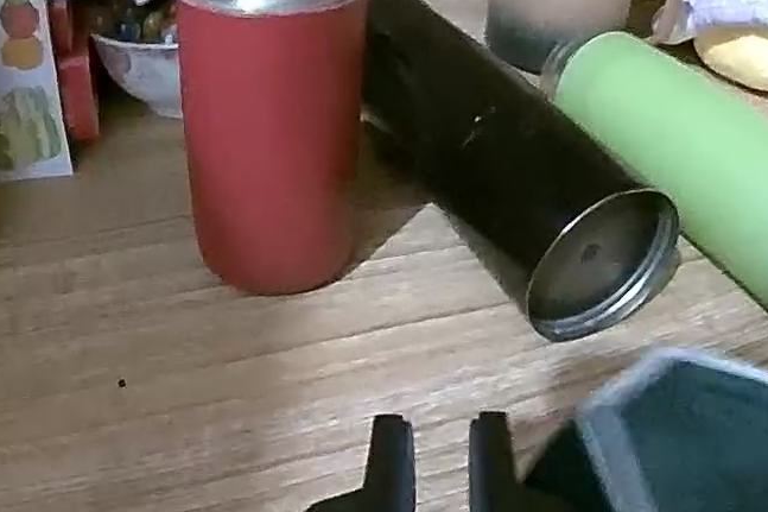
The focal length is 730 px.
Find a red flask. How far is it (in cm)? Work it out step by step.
Position in the image: (273, 128)
Edges: (180, 95), (361, 103)
Size in pixels = sqrt((361 - 180)^2 + (103 - 95)^2) = 181 px
Actual size ≈ 5.8 cm
Depth = focal length * actual size / size in pixels = 730 * 5.8 / 181 = 23.4 cm
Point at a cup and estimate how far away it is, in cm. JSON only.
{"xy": [700, 473], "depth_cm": 10.4}
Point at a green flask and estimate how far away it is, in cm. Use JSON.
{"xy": [724, 176], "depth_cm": 27.2}
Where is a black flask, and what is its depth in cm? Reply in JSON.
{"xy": [511, 164], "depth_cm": 24.5}
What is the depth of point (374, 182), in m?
0.326
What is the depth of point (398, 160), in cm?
34.2
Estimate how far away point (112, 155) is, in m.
0.323
